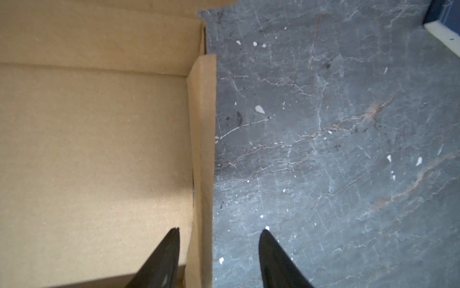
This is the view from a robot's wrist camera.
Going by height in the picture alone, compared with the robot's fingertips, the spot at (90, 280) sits lower.
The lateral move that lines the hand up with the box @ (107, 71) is 0.070 m left.
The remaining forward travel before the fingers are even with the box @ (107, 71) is 0.051 m.
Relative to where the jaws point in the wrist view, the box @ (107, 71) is 0.080 m up.
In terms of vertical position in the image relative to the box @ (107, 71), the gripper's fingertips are further down.
